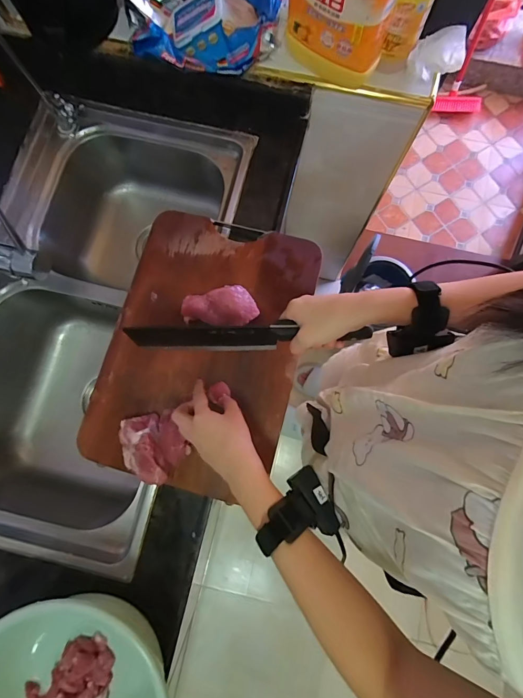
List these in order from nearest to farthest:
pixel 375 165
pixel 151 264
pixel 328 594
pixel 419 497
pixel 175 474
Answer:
pixel 419 497 → pixel 328 594 → pixel 175 474 → pixel 151 264 → pixel 375 165

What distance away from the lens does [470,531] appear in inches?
7.03

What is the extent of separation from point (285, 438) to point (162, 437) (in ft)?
2.887

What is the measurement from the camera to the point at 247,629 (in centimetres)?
115.7

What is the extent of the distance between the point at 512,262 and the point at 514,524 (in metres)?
1.461

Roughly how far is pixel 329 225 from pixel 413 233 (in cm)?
65.6

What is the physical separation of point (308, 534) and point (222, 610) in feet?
3.385

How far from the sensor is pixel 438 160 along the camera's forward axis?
1.505 m

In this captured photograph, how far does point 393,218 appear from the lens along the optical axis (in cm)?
145.1

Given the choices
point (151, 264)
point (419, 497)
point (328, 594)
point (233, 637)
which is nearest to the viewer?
point (419, 497)

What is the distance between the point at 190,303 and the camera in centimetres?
49.6

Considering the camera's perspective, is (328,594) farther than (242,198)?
No

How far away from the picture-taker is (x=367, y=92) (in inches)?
21.29

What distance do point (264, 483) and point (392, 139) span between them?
2.143ft

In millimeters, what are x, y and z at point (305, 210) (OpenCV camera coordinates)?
(122, -388, 936)

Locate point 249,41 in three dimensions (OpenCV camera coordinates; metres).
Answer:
(-0.018, -0.464, 0.495)

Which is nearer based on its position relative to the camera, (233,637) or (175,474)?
(175,474)

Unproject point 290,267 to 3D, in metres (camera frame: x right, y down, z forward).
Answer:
(0.045, -0.128, 0.528)

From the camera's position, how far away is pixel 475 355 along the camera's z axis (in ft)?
0.746

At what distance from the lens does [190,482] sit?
19.04 inches

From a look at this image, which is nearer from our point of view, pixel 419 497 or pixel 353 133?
pixel 419 497

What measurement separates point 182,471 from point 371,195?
0.741 m

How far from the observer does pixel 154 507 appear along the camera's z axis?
504 millimetres
